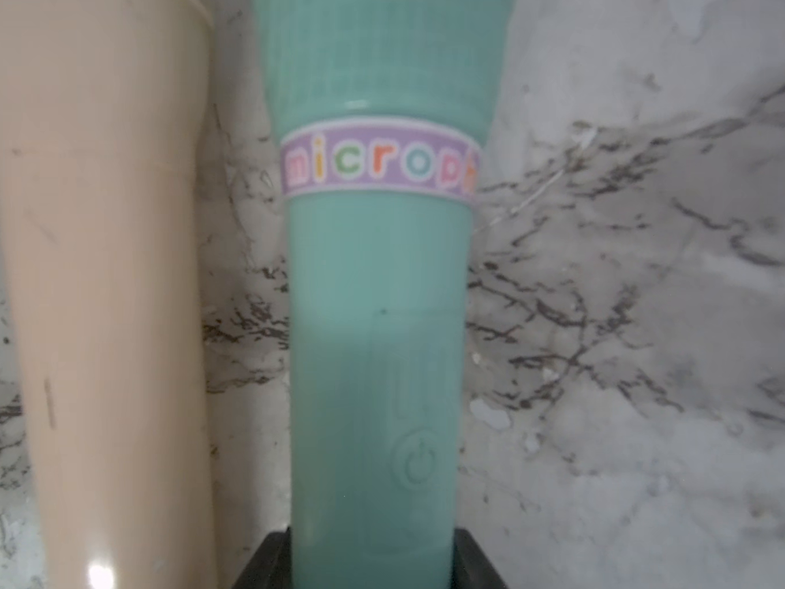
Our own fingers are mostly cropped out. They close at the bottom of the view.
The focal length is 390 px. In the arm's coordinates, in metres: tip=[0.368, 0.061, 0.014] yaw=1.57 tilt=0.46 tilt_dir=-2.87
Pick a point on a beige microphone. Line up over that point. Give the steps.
Beige microphone: at (78, 70)
Going straight down, the gripper lands at: (362, 542)
Offset right in the image ≈ -0.042 m
Offset up in the image ≈ 0.092 m
Image right, in the arm's axes = (cos(yaw), sin(yaw)) = (cos(1.57), sin(1.57)) = (0.001, 1.000)
Image up, in the arm's axes = (-sin(yaw), cos(yaw)) = (-1.000, 0.001)
Move = offset right · image right + offset up · image up = -0.042 · (0.001, 1.000) + 0.092 · (-1.000, 0.001) = (-0.092, -0.042) m
Target = tip + move = (0.368, 0.061) + (-0.092, -0.042) = (0.276, 0.019) m
Length of the move = √((-0.092)² + (-0.042)²) = 0.101 m
Lined up to begin with (within 0.02 m)? 0.101 ≥ 0.02, so no
